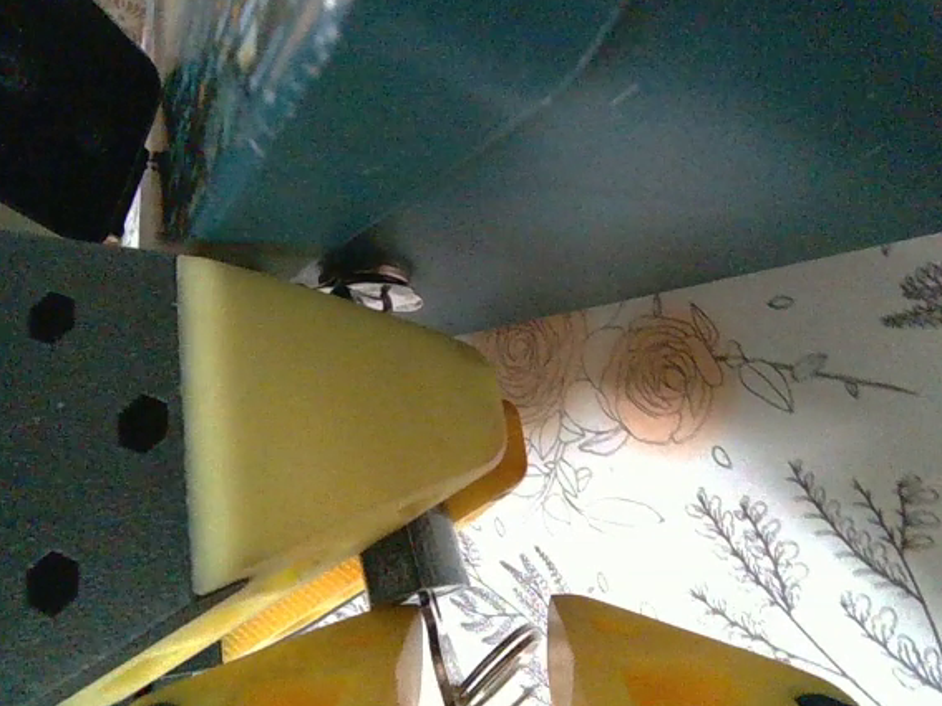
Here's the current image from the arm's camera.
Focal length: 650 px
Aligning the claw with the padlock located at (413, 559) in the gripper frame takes 0.4 inches to the left and 0.6 inches up.
